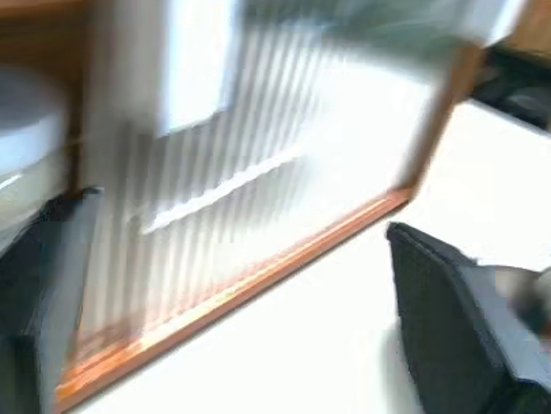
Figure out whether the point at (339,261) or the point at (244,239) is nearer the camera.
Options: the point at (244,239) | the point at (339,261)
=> the point at (244,239)
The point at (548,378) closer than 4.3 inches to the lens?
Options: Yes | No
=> Yes
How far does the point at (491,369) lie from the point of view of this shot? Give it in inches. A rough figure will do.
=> 3 inches
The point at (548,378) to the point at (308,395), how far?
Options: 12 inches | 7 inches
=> 7 inches
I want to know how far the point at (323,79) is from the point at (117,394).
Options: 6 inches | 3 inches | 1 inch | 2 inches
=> 6 inches
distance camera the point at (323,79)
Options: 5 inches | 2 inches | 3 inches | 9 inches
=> 9 inches
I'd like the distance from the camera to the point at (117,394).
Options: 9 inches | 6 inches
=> 9 inches
